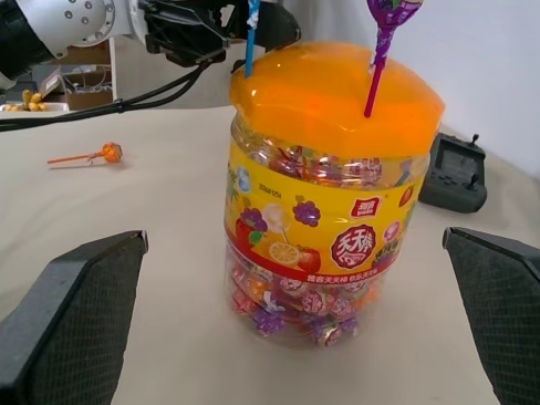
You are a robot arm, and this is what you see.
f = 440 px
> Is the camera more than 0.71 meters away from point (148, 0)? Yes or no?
No.
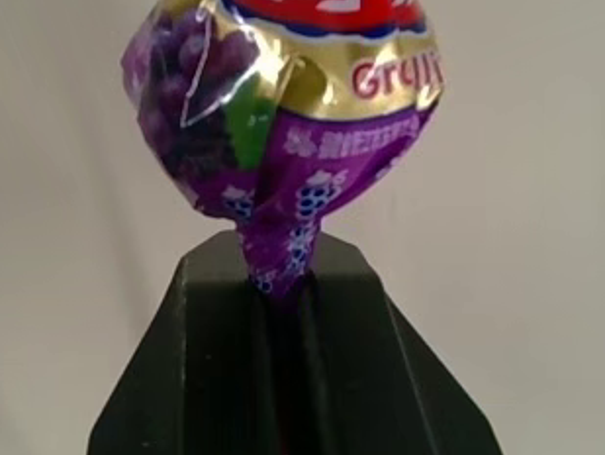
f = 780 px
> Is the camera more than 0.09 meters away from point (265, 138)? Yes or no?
No.
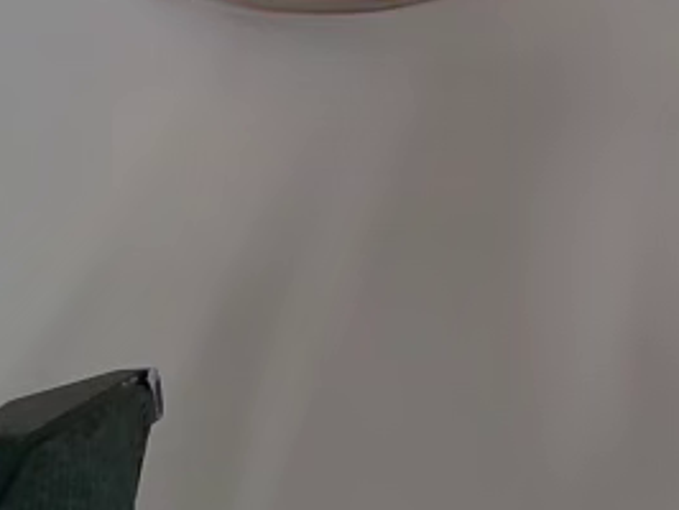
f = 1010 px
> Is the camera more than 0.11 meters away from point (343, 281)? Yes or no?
Yes.
